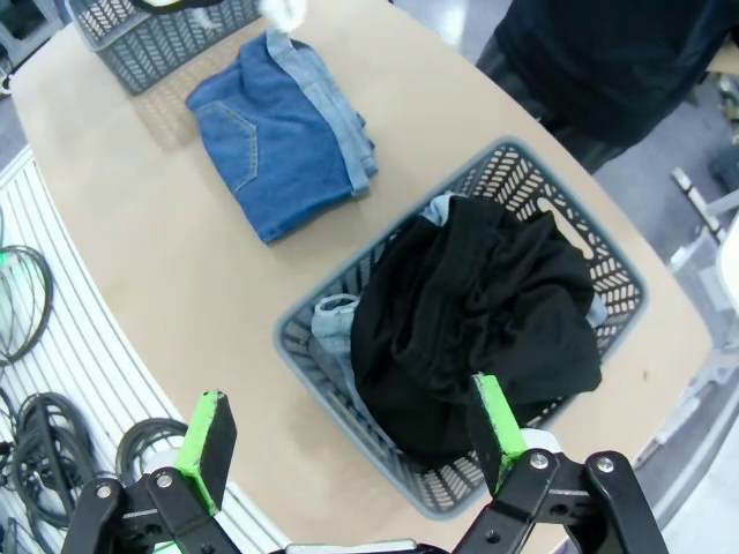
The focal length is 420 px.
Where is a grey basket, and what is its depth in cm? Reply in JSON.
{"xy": [506, 173], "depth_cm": 42.7}
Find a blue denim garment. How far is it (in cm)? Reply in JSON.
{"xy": [331, 320], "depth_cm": 36.7}
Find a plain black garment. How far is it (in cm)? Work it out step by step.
Location: (486, 293)
Opposite edges: (416, 217), (517, 416)
Size in pixels = √((517 − 416)² + (416 − 217)²) = 223 px
True size ≈ 19.6 cm
Depth = focal length × true size ÷ size in pixels = 420 × 19.6 ÷ 223 = 36.9 cm
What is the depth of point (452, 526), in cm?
42.0
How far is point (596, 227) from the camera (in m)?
0.367
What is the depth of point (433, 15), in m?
1.655
